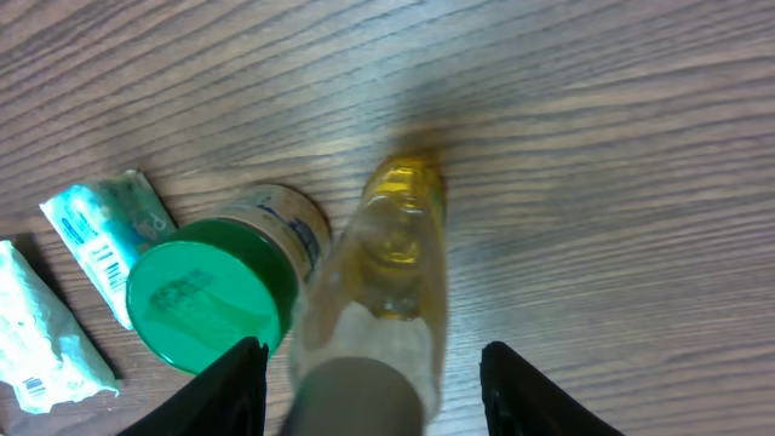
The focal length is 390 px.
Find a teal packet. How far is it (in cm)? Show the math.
Position in the image: (105, 213)
Opposite edges: (83, 268), (166, 212)
Size in the image = sqrt((166 - 83)^2 + (268 - 212)^2) = 100 px
Physical size ≈ 5.1 cm
Depth = focal length * physical size / size in the image = 390 * 5.1 / 100 = 19.9 cm
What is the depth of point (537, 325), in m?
0.23
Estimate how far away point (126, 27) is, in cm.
20.3
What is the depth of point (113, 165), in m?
0.23
